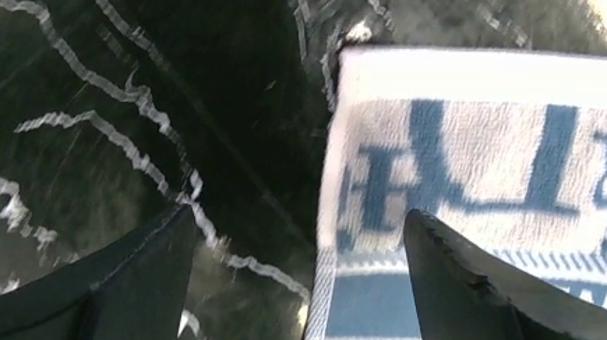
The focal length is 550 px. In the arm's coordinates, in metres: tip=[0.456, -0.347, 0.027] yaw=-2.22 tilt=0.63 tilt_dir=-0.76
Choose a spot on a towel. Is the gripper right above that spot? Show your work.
Towel: pixel (593, 170)
Spot straight below the gripper: (296, 210)
Error right in the image ≈ 0.089 m
Error up in the image ≈ 0.012 m
Image right, in the arm's axes = (cos(yaw), sin(yaw)) = (cos(-2.22), sin(-2.22)) = (-0.605, -0.797)
Image up, in the arm's axes = (-sin(yaw), cos(yaw)) = (0.797, -0.605)
Move = error right * image right + error up * image up = 0.089 * (-0.605, -0.797) + 0.012 * (0.797, -0.605) = (-0.044, -0.078) m
Goal = tip + move = (0.456, -0.347) + (-0.044, -0.078) = (0.412, -0.425) m
Distance to move = sqrt((-0.044)^2 + (-0.078)^2) = 0.090 m
Lined up (within 0.02 m)? 0.090 >= 0.02, so no
